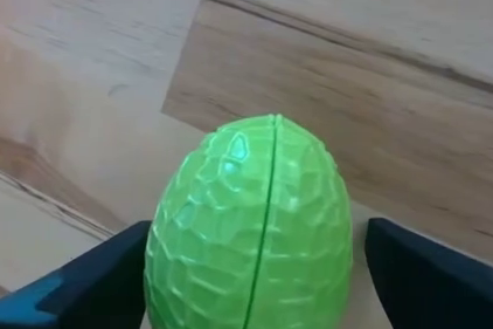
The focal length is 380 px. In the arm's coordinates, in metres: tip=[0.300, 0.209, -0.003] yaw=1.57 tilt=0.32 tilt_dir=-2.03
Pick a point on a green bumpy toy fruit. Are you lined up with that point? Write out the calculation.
Green bumpy toy fruit: pixel (250, 246)
Going straight down, the gripper lands at: (262, 235)
Error right in the image ≈ 0.004 m
Error up in the image ≈ 0.012 m (as if seen from straight overhead; perspective puts the point's pixel below the landing spot)
Image right, in the arm's axes = (cos(yaw), sin(yaw)) = (cos(1.57), sin(1.57)) = (0.001, 1.000)
Image up, in the arm's axes = (-sin(yaw), cos(yaw)) = (-1.000, 0.001)
Move = error right · image right + error up · image up = 0.004 · (0.001, 1.000) + 0.012 · (-1.000, 0.001) = (-0.012, 0.004) m
New position = tip + move = (0.300, 0.209) + (-0.012, 0.004) = (0.288, 0.213) m
Distance to move = √((-0.012)² + 0.004²) = 0.013 m
Lined up (within 0.02 m)? 0.013 < 0.02, so yes
